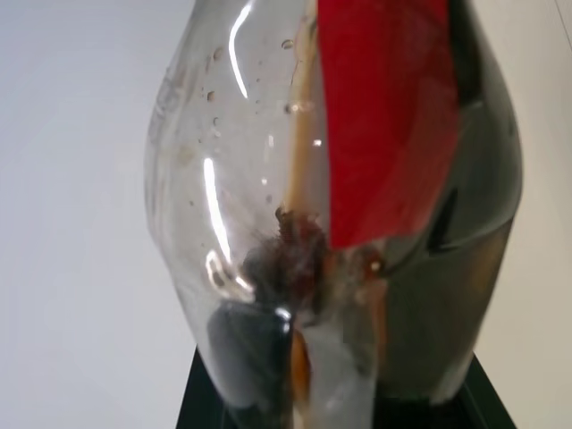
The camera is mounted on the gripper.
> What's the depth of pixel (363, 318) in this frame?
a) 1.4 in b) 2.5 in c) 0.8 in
b) 2.5 in
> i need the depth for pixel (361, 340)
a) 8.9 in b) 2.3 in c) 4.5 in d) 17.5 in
b) 2.3 in
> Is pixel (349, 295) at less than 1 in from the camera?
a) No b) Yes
a) No
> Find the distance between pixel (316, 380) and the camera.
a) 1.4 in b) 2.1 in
b) 2.1 in
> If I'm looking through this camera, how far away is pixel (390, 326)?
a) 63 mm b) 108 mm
a) 63 mm
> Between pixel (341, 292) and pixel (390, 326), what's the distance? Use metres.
0.011 m
